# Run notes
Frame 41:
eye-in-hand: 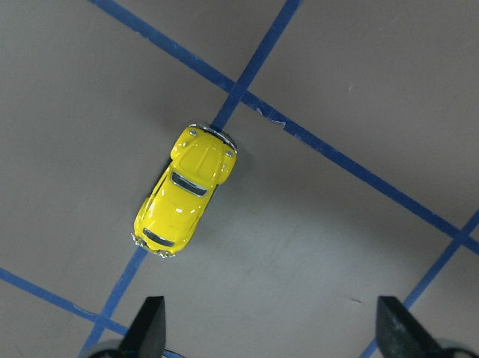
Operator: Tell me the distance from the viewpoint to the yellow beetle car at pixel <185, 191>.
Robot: Approx. 0.257m.
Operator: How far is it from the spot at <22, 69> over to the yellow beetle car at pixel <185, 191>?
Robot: Approx. 0.156m.
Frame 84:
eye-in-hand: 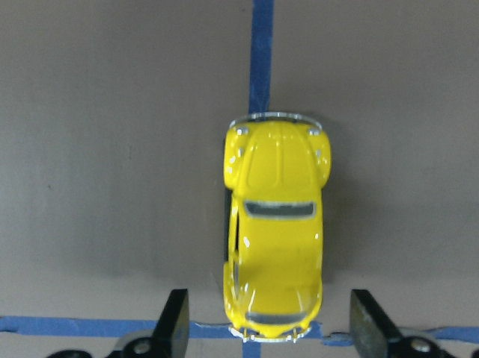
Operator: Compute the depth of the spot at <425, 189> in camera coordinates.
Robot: Approx. 0.178m.
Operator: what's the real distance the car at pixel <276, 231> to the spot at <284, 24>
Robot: Approx. 0.099m.
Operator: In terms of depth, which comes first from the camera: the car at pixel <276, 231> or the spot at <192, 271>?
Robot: The car at pixel <276, 231>.
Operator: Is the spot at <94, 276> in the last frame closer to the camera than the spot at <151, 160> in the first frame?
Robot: Yes.
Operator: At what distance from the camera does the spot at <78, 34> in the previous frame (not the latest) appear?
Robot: Approx. 0.259m.
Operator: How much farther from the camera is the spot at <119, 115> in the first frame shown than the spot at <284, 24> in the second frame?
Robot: 0.111m.
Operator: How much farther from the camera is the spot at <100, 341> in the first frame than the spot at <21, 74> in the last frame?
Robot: 0.163m.
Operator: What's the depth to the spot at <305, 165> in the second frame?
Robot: Approx. 0.143m.
